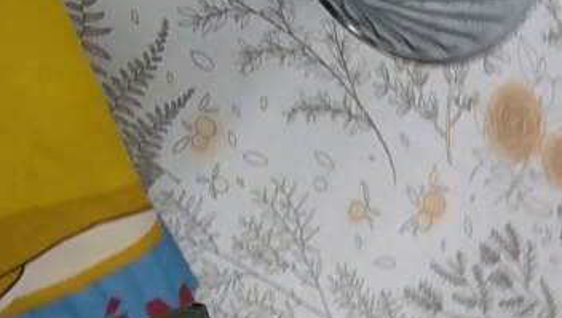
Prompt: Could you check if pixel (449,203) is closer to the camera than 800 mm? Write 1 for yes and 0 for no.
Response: 1

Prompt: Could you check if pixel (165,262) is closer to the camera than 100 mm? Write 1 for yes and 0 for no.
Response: 0

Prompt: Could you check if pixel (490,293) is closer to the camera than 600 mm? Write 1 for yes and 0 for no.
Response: 1

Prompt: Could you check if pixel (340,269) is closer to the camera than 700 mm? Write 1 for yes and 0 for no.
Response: 1

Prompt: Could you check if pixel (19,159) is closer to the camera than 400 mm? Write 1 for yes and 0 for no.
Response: 1

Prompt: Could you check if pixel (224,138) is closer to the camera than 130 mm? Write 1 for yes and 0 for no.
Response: 0

